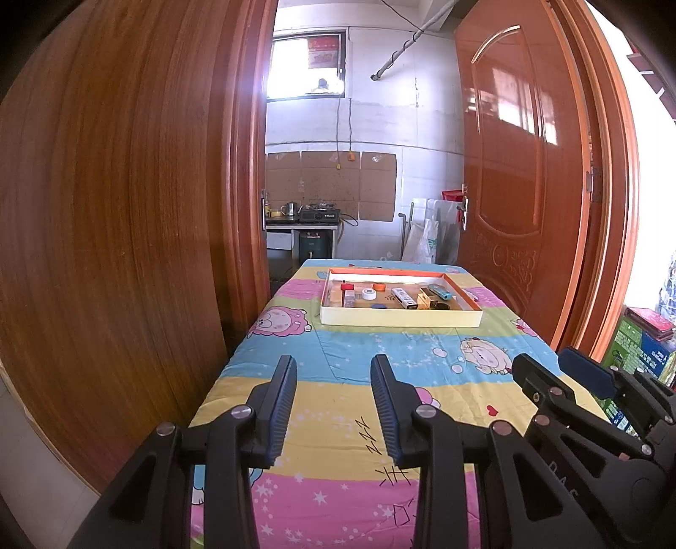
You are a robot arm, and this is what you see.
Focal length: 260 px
- Quick one: pixel x=142, y=423 nearer the lens than pixel x=499, y=318? Answer yes or no.
- yes
- Tell me how far it is between the cartoon-print quilt at x=359, y=359 and pixel x=344, y=394. Report lengths in mm. Roughly is fine. Reply in plain English.
- Straight-line distance, the cartoon-print quilt at x=359, y=359 to pixel x=344, y=394: 75 mm.
